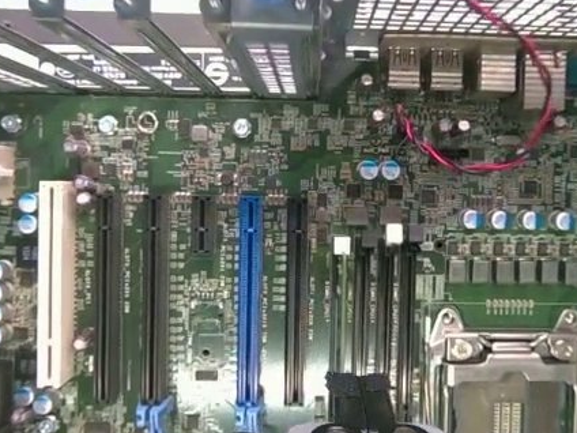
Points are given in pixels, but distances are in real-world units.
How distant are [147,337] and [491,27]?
0.626 ft

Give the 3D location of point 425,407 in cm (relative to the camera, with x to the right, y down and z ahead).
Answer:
(6.2, 8.6, 24.1)

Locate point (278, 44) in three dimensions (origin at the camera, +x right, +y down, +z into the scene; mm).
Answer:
(-3, -46, 143)

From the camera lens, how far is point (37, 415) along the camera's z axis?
9.87 inches

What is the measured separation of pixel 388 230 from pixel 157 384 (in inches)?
4.74

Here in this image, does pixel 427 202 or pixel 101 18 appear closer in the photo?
pixel 101 18

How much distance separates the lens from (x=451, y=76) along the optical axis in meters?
0.22

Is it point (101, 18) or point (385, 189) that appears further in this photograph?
point (385, 189)

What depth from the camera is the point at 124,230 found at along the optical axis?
245mm

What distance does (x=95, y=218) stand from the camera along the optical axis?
0.24m

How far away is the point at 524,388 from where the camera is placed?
238 mm

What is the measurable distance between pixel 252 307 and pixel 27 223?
0.10 m

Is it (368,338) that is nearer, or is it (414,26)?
(414,26)

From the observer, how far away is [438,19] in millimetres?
181

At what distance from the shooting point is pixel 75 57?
176 millimetres

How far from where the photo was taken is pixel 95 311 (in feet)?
0.78

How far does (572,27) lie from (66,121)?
0.21 metres

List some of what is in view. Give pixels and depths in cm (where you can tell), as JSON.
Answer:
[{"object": "processor socket", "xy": [509, 381], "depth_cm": 23.8}, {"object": "thin red wire", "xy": [549, 95]}]
